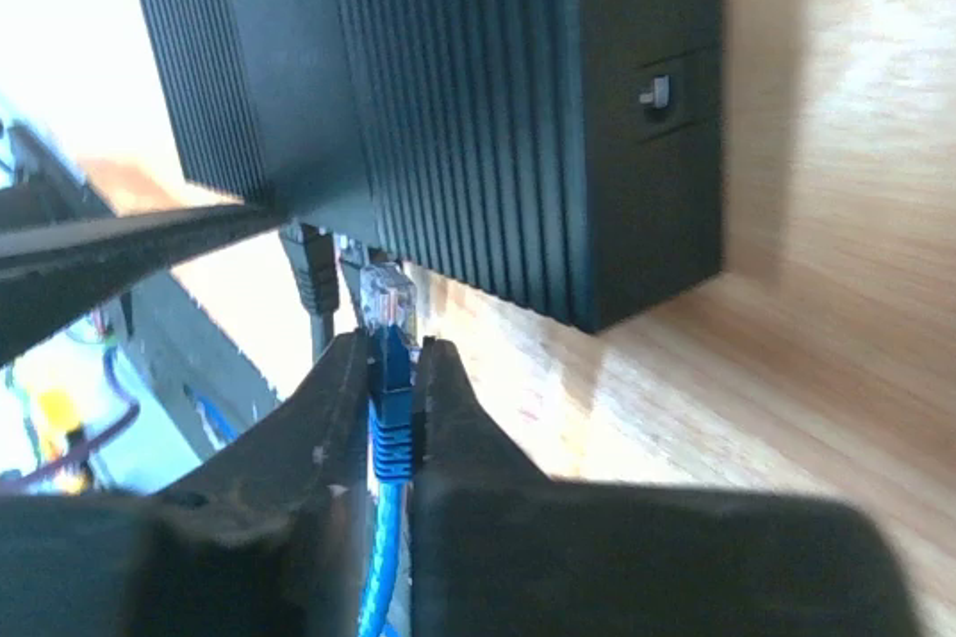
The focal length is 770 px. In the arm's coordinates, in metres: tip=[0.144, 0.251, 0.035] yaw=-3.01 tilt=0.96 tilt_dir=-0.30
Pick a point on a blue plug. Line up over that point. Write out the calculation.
Blue plug: pixel (391, 393)
Going straight down, the gripper lands at: (482, 311)
Offset right in the picture ≈ 0.013 m, ignoring height (the point only appears left of the landing spot because of the viewpoint)
Offset up in the picture ≈ 0.002 m
Picture right, in the arm's axes = (cos(yaw), sin(yaw)) = (cos(-3.01), sin(-3.01)) = (-0.991, -0.131)
Picture up, in the arm's axes = (-sin(yaw), cos(yaw)) = (0.131, -0.991)
Move = offset right × picture right + offset up × picture up = 0.013 × (-0.991, -0.131) + 0.002 × (0.131, -0.991) = (-0.013, -0.004) m
Target = tip + move = (0.144, 0.251) + (-0.013, -0.004) = (0.131, 0.247) m
Length of the move = √((-0.013)² + (-0.004)²) = 0.014 m
Lined up to begin with (within 0.02 m)? 0.014 < 0.02, so yes
